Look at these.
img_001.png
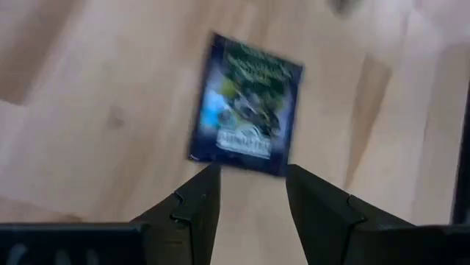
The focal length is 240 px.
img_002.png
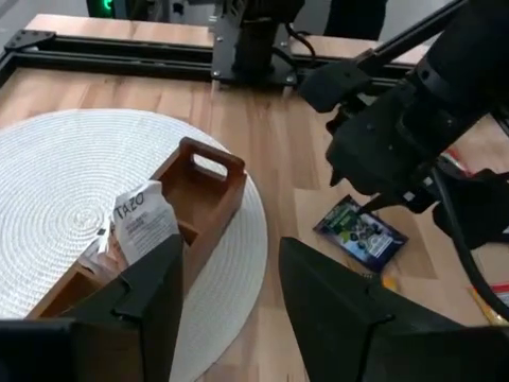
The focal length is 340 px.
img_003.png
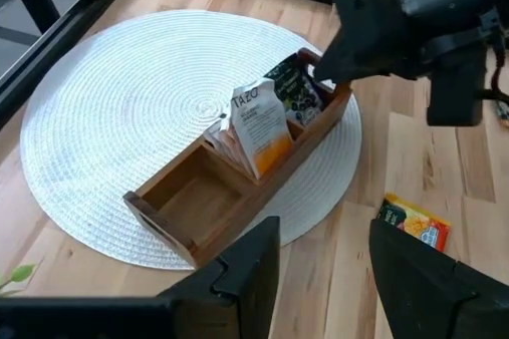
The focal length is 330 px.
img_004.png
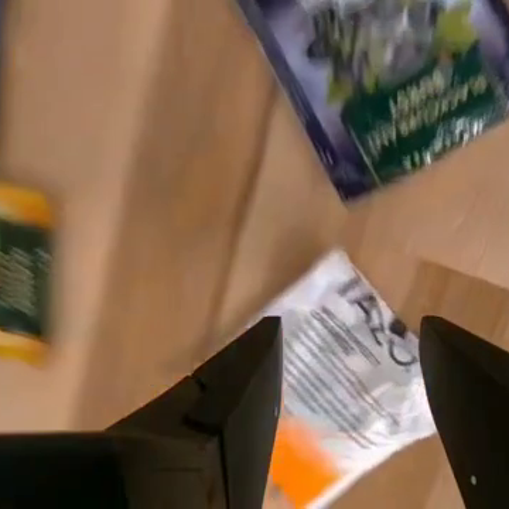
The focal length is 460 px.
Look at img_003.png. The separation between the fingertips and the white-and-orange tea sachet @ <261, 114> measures 208 millimeters.
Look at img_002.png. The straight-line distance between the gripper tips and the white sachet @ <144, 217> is 166 millimeters.
